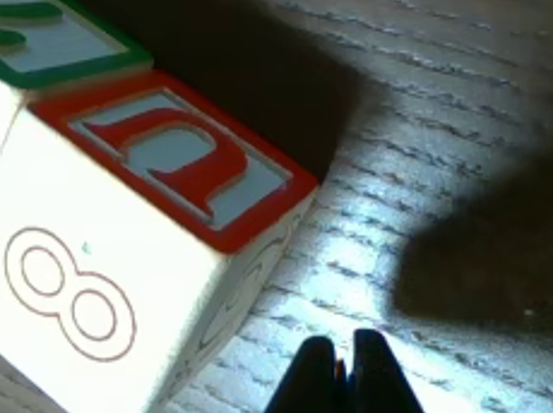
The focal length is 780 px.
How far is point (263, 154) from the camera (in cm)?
10.5
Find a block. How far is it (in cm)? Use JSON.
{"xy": [147, 202], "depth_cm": 8.2}
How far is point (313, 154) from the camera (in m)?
0.107
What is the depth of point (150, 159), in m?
0.089
